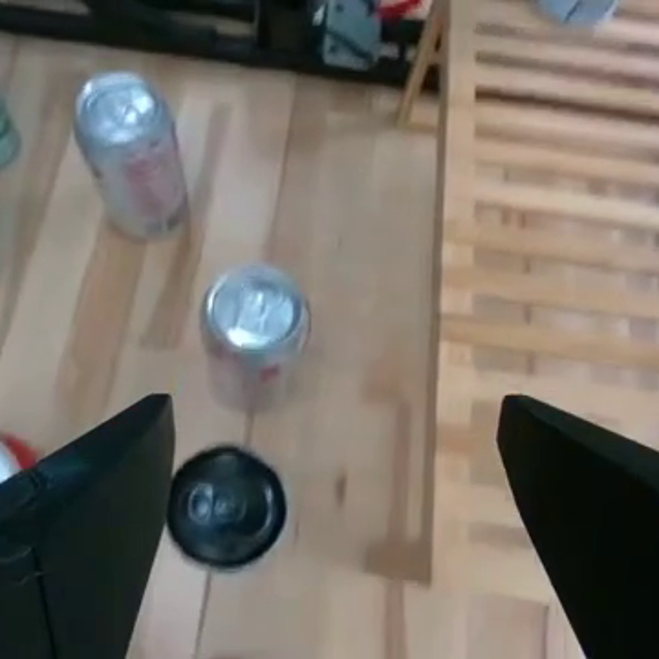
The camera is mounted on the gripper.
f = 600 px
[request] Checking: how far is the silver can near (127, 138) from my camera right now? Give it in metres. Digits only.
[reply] 0.372
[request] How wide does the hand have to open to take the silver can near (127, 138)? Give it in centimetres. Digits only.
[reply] 5.8
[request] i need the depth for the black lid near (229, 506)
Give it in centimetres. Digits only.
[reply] 26.4
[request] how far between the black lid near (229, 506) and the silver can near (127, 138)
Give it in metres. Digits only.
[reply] 0.237
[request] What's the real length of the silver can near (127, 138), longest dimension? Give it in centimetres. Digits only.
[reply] 12.2
